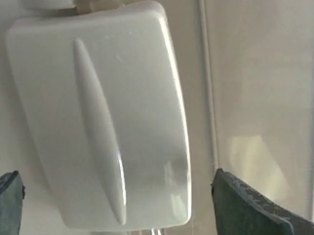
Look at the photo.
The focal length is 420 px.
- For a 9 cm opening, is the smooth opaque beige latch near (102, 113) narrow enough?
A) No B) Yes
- B)
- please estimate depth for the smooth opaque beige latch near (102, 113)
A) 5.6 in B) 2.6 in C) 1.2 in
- A)
